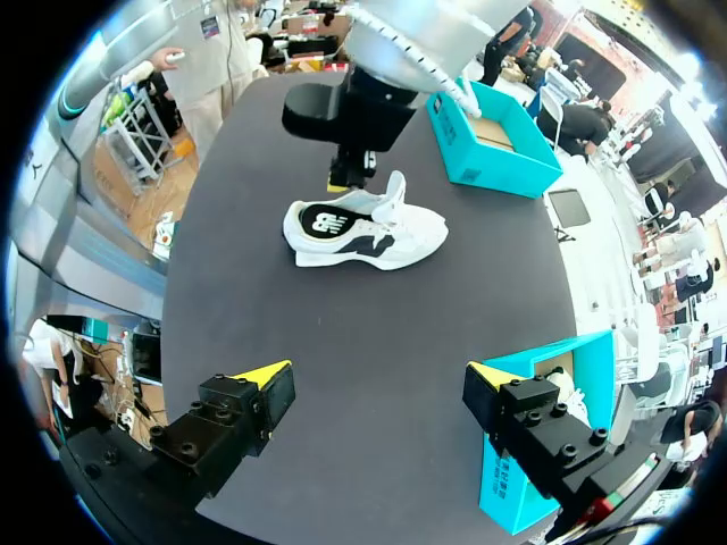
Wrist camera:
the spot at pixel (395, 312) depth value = 0.417 metres
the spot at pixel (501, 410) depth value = 0.067 metres
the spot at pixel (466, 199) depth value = 0.520 metres
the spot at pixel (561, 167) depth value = 0.445 metres
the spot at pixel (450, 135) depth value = 0.493 metres
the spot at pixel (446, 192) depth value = 0.516 metres
